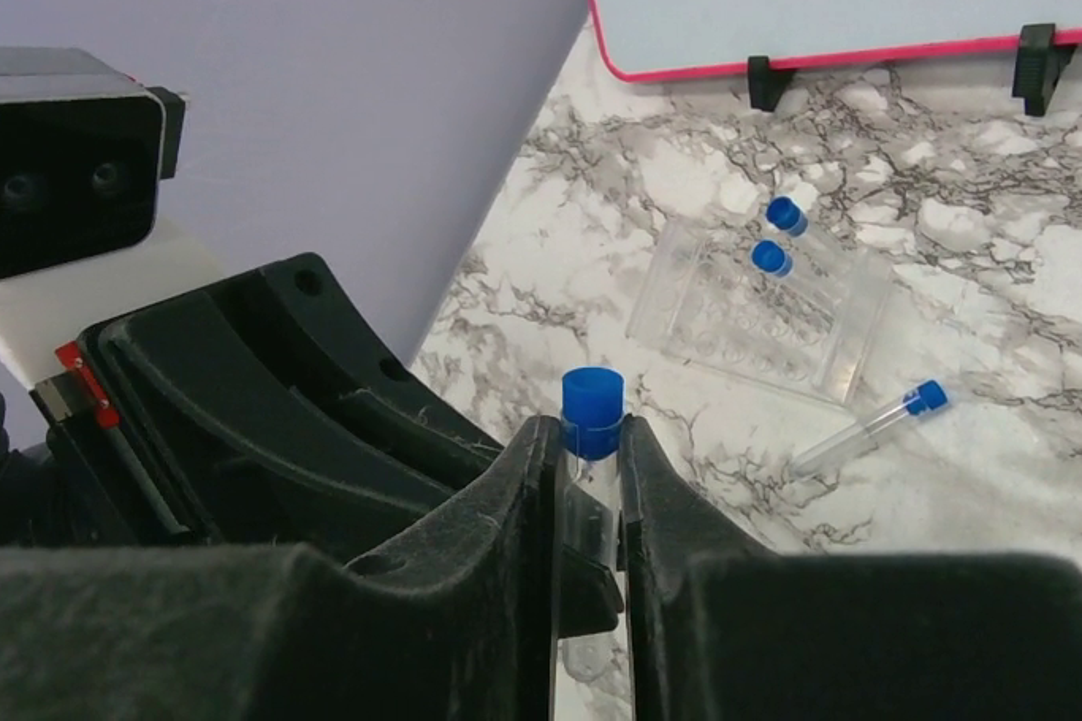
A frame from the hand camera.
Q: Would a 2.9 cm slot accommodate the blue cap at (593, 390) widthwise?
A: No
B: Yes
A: B
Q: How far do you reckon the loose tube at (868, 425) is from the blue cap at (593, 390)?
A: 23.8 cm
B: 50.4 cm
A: A
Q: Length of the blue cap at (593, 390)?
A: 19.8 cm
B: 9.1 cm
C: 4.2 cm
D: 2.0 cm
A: D
